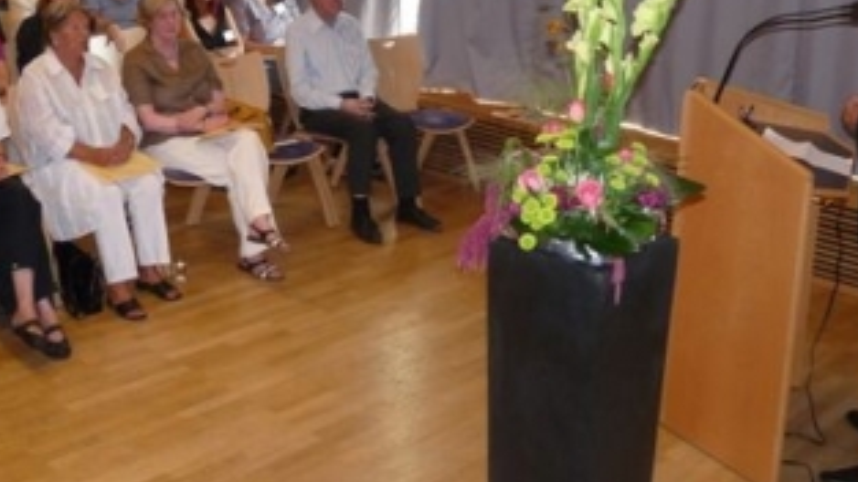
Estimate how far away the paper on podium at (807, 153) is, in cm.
316.4
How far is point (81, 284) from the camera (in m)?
4.332
